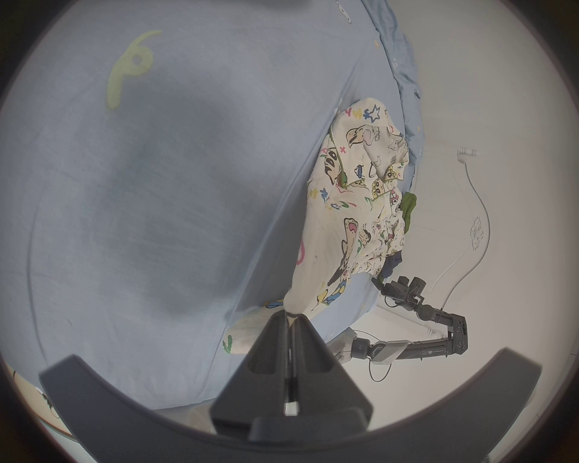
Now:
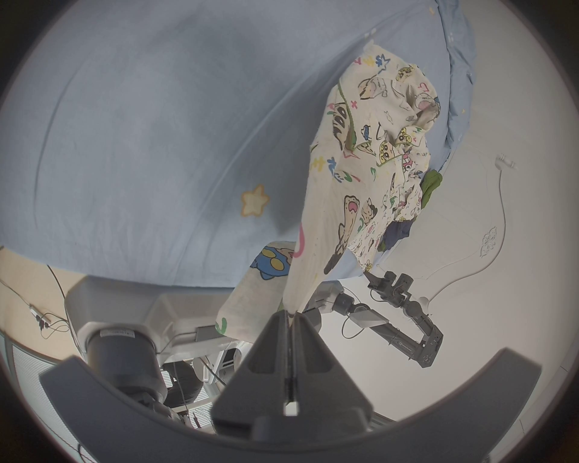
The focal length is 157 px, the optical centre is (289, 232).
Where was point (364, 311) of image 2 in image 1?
[383, 349]
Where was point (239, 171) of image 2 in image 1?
[246, 300]
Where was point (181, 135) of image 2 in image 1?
[180, 294]
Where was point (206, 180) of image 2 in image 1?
[216, 321]
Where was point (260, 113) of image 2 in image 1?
[253, 243]
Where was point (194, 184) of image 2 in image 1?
[206, 328]
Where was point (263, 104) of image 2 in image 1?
[255, 233]
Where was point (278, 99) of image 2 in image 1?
[268, 222]
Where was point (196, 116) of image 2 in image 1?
[191, 272]
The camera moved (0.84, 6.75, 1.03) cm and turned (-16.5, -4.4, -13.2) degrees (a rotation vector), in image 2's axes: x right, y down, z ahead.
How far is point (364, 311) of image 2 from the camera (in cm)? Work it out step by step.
In image 1: (383, 349)
Lens distortion: too large to triangulate
Estimated depth ≈ 49.4 cm
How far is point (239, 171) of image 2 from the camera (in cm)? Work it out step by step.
In image 1: (246, 300)
Lens distortion: too large to triangulate
Estimated depth ≈ 13.3 cm
